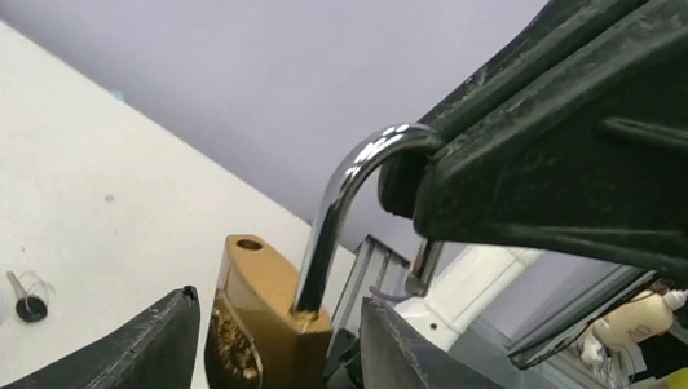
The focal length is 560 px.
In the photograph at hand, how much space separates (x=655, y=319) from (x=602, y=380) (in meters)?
0.17

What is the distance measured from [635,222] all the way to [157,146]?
0.74 metres

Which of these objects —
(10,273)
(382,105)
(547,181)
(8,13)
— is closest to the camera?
(547,181)

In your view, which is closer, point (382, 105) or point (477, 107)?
point (477, 107)

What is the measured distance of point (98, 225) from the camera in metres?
0.63

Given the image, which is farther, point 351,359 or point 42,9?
point 42,9

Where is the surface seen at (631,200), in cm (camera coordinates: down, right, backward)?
(0.1, 5.3, -10.9)

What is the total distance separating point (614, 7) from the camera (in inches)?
4.21

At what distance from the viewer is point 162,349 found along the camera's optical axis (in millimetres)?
107

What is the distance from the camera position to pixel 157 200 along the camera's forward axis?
0.70 meters

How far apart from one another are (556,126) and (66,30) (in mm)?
900

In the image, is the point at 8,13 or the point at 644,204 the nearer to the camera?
the point at 644,204

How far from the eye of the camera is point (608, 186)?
104 mm

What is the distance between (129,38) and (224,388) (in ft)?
2.66

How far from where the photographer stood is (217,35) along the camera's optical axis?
78.6 centimetres

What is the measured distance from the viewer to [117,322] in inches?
21.69

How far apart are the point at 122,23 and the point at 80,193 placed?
0.30 metres

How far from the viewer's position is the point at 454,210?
0.09 meters

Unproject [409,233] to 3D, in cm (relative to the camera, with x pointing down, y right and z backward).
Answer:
(6.1, 9.8, -86.7)

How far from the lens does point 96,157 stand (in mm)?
700

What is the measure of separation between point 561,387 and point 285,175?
1.799 feet

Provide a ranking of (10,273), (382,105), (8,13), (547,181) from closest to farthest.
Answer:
1. (547,181)
2. (10,273)
3. (382,105)
4. (8,13)

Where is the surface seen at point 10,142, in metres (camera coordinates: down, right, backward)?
(-0.063, -0.399, -0.642)
